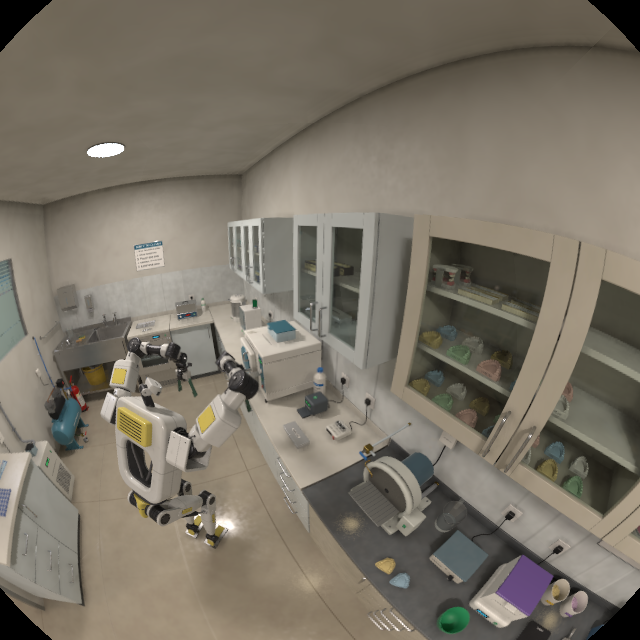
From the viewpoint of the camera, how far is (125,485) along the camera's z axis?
1513 mm

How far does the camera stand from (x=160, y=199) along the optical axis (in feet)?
8.749

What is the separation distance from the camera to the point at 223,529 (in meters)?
1.375

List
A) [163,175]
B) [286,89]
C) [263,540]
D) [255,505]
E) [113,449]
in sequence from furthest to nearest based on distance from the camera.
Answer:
[163,175] → [113,449] → [255,505] → [263,540] → [286,89]

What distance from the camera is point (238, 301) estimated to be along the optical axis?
2977 millimetres

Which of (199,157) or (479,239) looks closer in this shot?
(479,239)

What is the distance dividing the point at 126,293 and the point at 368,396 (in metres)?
3.435

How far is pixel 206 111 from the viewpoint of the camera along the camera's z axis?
1055 millimetres

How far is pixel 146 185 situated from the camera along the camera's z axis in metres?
2.483

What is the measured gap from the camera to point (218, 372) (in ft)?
11.357

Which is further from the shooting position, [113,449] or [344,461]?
[113,449]

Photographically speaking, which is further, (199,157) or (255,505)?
(199,157)

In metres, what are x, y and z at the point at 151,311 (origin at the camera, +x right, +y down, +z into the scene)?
(-2.462, -0.124, 3.105)

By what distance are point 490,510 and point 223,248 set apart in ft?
12.993

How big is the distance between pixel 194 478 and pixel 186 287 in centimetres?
256.6

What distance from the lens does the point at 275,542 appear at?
1353 millimetres

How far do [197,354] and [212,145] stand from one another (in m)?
2.588

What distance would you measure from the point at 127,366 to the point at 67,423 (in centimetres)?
193.9

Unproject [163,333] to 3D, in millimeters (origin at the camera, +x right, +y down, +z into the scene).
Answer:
(-1998, 172, 2781)

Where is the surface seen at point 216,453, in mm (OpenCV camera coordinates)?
(-1044, 1347, 2142)

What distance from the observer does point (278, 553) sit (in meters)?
1.265

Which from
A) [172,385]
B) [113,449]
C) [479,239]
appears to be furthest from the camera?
[172,385]

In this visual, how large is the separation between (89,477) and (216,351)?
9.075 ft
